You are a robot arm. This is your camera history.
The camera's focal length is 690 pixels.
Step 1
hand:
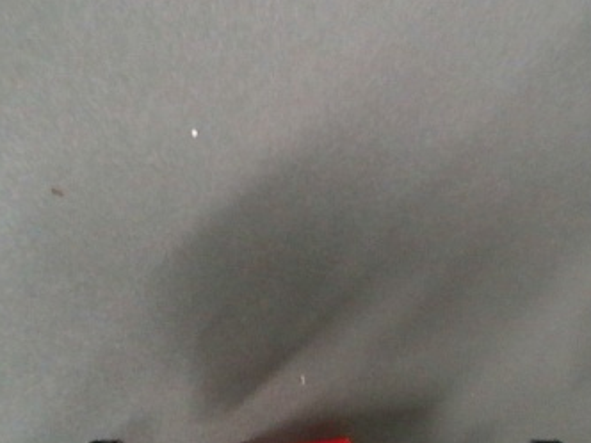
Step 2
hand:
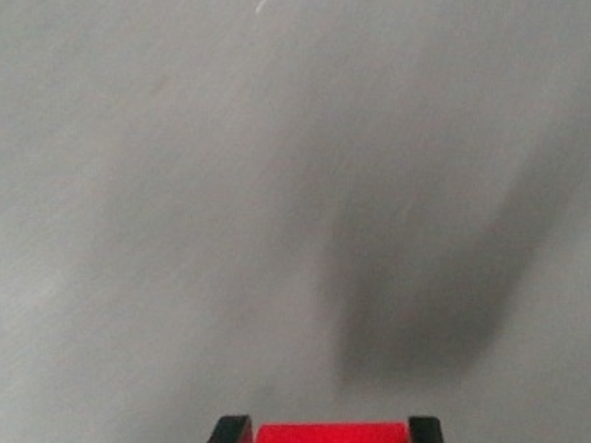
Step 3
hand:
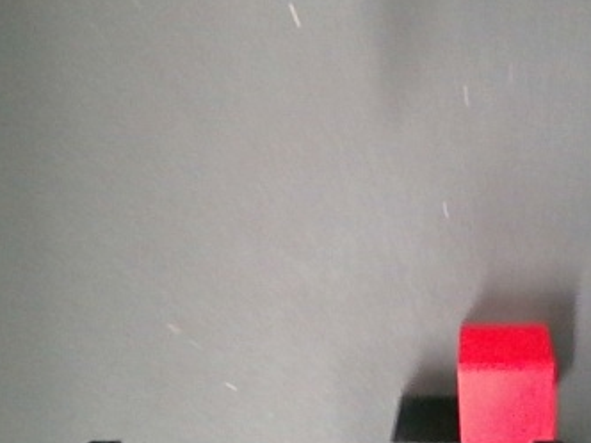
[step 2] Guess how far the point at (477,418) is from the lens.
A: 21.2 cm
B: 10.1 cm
A

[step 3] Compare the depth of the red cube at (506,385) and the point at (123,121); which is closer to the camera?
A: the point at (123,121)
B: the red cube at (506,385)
B

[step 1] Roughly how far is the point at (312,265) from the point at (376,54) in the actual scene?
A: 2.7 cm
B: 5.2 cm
B

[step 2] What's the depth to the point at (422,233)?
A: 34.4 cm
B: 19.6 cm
B

